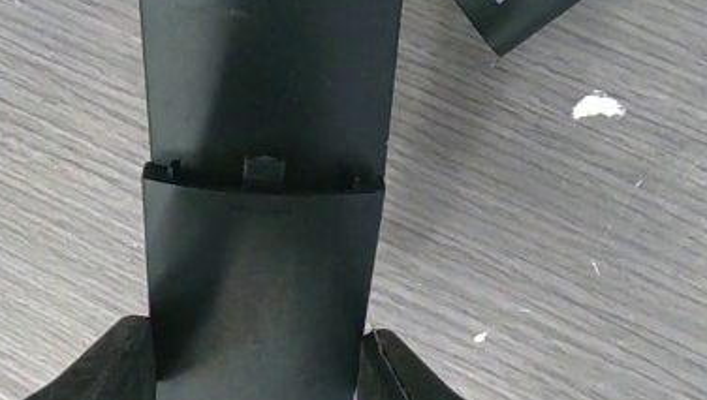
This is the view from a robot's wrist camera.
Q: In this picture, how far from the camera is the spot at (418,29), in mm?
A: 188 millimeters
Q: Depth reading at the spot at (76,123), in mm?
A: 217 millimeters
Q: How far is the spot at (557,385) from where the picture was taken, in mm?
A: 206 millimeters
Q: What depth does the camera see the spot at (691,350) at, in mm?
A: 195 millimeters
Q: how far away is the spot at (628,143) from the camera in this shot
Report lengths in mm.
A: 185 millimeters
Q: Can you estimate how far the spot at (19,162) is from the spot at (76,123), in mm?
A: 24 millimeters
